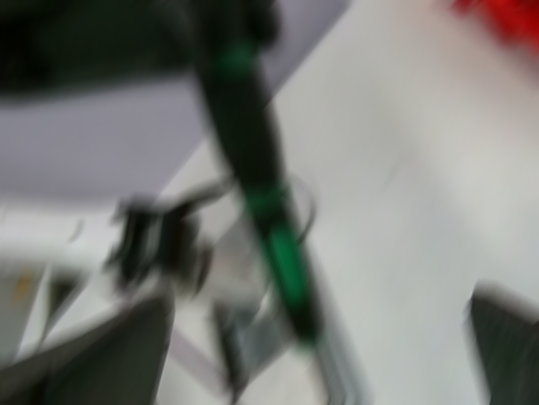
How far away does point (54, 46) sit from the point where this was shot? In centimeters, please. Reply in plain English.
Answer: Point (54, 46) has a depth from the camera of 14.9 cm.
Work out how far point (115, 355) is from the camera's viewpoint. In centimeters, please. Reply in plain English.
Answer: From the lens, point (115, 355) is about 11.2 cm away.
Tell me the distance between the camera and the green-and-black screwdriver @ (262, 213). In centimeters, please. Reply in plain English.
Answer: From the viewpoint of this photo, the green-and-black screwdriver @ (262, 213) is 13.1 cm away.
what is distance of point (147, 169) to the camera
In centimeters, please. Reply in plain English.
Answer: The estimated depth of point (147, 169) from the camera is 81.5 cm.
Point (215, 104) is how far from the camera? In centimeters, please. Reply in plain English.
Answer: Point (215, 104) lies at roughly 11.6 cm from the camera.
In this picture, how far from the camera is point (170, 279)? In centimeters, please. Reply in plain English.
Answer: The distance between the lens and point (170, 279) is 45.6 cm.
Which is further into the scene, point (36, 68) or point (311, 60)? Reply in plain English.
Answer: Comparing point (36, 68) with point (311, 60), the object at greater depth is point (311, 60).
